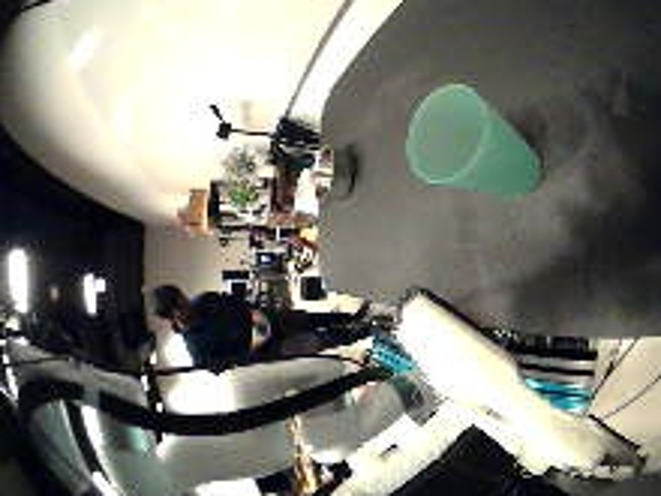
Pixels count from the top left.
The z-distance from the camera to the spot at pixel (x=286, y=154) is 168.0 centimetres.
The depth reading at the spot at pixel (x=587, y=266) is 15.9 centimetres.
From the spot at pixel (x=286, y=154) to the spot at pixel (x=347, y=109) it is 98.4 centimetres.
